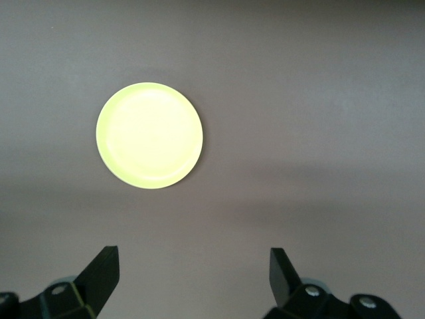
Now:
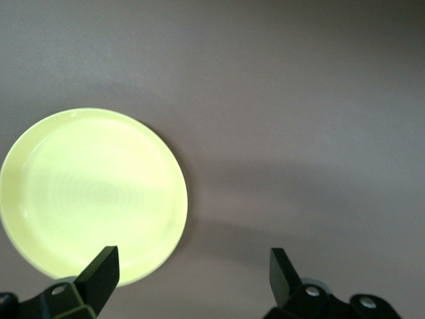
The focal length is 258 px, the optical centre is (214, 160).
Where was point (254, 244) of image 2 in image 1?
[246, 151]
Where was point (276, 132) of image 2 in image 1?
[246, 79]
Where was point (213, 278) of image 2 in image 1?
[225, 176]
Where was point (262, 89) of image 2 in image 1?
[233, 55]
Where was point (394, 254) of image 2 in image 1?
[336, 144]
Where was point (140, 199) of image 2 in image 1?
[174, 132]
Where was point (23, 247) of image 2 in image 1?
[113, 170]
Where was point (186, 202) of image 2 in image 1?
[200, 129]
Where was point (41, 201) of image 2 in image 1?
[118, 143]
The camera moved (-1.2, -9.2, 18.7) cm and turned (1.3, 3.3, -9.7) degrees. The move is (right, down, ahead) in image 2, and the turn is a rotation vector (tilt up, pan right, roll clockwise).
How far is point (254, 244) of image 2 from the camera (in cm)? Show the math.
Match in image 1: (246, 151)
Lens distortion: small
Without the rotation = (246, 151) rotated by (-1.3, -3.3, 9.7) degrees = (232, 161)
Disparity in y = 161 − 244 = -83 px
Pixels from centre = 161 − 160 = 1 px
Depth = (focal length × move down − pixels from centre × move ahead) ÷ disparity = (258 × (-9.2) − 1 × 18.7) ÷ (-83) = (-2373.6 − 18.7) ÷ (-83) = -2392.3 ÷ (-83) = 28.8 cm
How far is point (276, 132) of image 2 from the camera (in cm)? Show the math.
Match in image 1: (246, 79)
Lens distortion: small
Without the rotation = (246, 79) rotated by (-1.3, -3.3, 9.7) degrees = (243, 91)
Disparity in y = 91 − 132 = -41 px
Pixels from centre = 91 − 160 = -69 px
Depth = (focal length × move down − pixels from centre × move ahead) ÷ disparity = (258 × (-9.2) − (-69) × 18.7) ÷ (-41) = (-2373.6 − (-1290.3)) ÷ (-41) = -1083.3 ÷ (-41) = 26.4 cm
